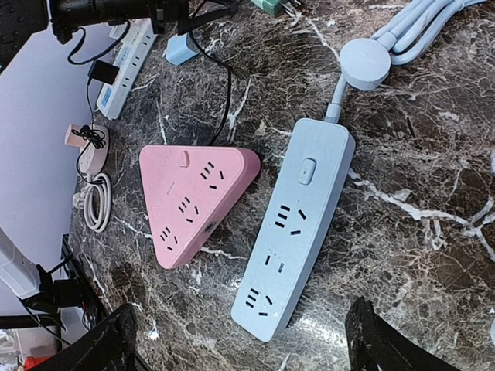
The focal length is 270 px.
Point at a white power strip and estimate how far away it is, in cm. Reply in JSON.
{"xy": [319, 156], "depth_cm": 17.6}
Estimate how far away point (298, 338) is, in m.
0.194
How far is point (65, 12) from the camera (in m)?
0.181
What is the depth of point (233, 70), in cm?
27.6
